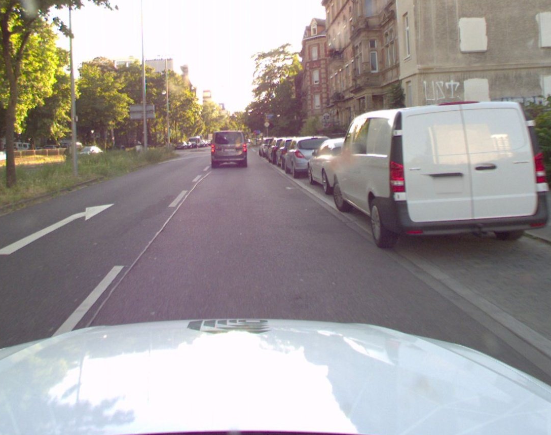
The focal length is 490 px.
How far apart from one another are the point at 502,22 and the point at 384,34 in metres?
7.48

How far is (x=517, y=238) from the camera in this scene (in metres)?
6.79

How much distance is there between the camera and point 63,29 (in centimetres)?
1204

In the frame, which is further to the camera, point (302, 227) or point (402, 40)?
point (402, 40)

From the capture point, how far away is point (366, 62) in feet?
105

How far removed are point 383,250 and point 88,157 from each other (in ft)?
62.7

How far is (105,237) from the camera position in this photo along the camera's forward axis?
7.51m

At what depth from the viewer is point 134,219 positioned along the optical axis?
9.18m

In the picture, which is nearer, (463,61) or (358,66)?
(463,61)

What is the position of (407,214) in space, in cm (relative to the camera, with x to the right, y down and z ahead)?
(153, -7, 617)

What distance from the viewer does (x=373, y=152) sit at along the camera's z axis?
22.7ft

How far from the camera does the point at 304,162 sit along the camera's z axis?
691 inches

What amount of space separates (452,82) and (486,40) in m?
2.73

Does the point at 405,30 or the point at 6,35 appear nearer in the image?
the point at 6,35

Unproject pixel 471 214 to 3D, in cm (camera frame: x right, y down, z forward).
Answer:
(228, -7, 624)

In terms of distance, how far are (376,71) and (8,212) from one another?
27.3 m

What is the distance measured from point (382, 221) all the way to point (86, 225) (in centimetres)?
505

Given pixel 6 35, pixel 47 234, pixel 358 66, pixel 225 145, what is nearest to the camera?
pixel 47 234

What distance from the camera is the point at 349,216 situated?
9.48 meters

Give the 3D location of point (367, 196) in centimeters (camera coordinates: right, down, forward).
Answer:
(129, -34, 739)

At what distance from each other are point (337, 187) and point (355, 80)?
87.9 ft

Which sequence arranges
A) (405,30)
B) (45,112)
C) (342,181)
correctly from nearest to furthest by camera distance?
1. (342,181)
2. (405,30)
3. (45,112)

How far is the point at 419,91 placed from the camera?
25.6 m
